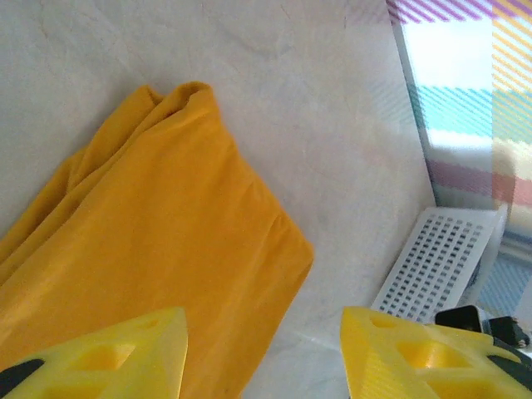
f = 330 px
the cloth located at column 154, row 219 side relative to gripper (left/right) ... Left.
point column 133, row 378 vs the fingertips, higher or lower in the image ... Lower.
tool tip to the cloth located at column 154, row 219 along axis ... 10cm.
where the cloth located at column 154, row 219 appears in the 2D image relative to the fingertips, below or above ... Above.
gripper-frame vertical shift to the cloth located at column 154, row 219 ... 2cm down.
